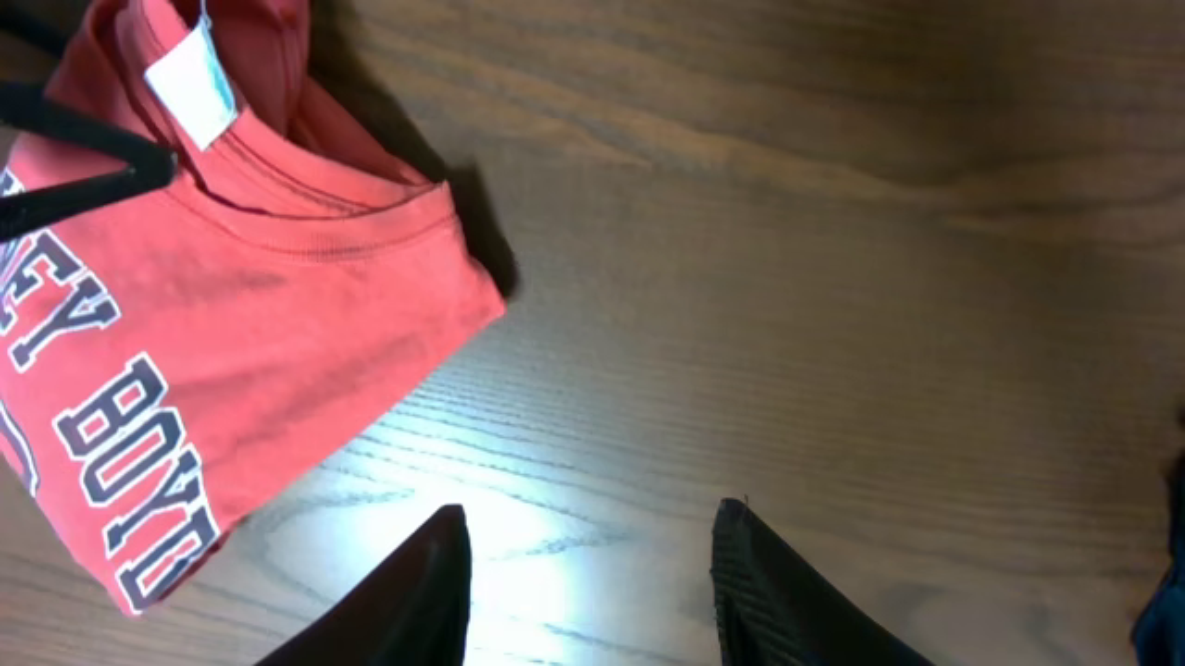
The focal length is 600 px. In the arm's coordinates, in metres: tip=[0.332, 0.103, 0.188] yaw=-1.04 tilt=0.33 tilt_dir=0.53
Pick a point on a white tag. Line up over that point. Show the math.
White tag: pixel (187, 74)
Going straight down, the gripper lands at: (588, 362)
Error right in the picture ≈ -0.157 m
Error up in the picture ≈ 0.120 m
Picture right, in the arm's axes = (cos(yaw), sin(yaw)) = (cos(-1.04), sin(-1.04)) = (0.506, -0.862)
Picture up, in the arm's axes = (-sin(yaw), cos(yaw)) = (0.862, 0.506)
Move = error right · picture right + error up · picture up = -0.157 · (0.506, -0.862) + 0.120 · (0.862, 0.506) = (0.024, 0.196) m
Goal = tip + move = (0.332, 0.103) + (0.024, 0.196) = (0.356, 0.299) m
Distance to move = √(0.024² + 0.196²) = 0.197 m
Already lined up (within 0.02 m)? 0.197 ≥ 0.02, so no
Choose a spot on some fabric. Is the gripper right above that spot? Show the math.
Fabric: pixel (232, 311)
Going straight down, the gripper lands at: (588, 362)
Error right in the picture ≈ -0.161 m
Error up in the picture ≈ 0.026 m
Picture right, in the arm's axes = (cos(yaw), sin(yaw)) = (cos(-1.04), sin(-1.04)) = (0.506, -0.862)
Picture up, in the arm's axes = (-sin(yaw), cos(yaw)) = (0.862, 0.506)
Move = error right · picture right + error up · picture up = -0.161 · (0.506, -0.862) + 0.026 · (0.862, 0.506) = (-0.059, 0.152) m
Goal = tip + move = (0.332, 0.103) + (-0.059, 0.152) = (0.273, 0.255) m
Distance to move = √((-0.059)² + 0.152²) = 0.163 m
Lined up (within 0.02 m)? 0.163 ≥ 0.02, so no
